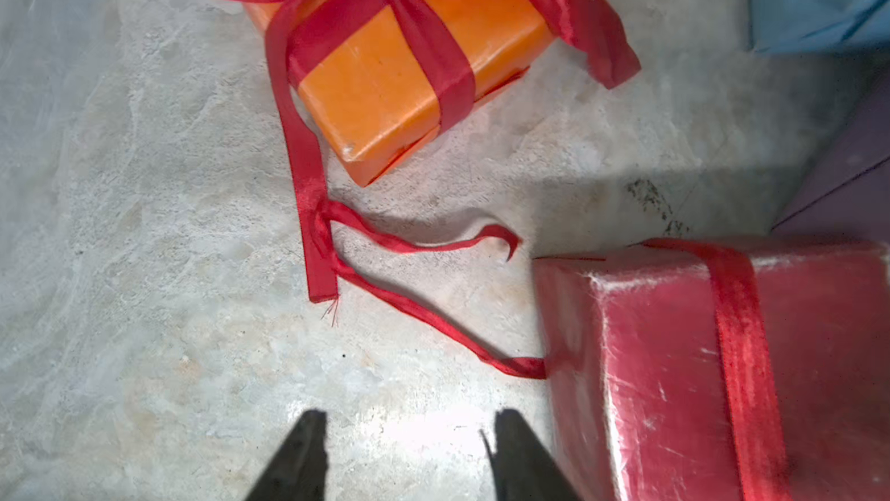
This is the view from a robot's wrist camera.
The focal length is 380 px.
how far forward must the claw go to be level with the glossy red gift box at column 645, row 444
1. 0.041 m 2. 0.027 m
1.

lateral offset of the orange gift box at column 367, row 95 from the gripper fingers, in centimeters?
1.8 cm to the left

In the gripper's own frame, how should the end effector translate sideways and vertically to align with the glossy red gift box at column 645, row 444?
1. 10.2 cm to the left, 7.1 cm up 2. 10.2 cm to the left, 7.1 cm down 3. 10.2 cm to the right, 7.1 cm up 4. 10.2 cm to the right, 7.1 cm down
4.

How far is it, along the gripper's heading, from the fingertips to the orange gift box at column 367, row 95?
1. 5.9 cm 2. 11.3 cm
2.

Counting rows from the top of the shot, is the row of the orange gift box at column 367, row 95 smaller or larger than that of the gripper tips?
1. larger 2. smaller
2.

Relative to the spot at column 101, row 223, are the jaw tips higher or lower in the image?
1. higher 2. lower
2.

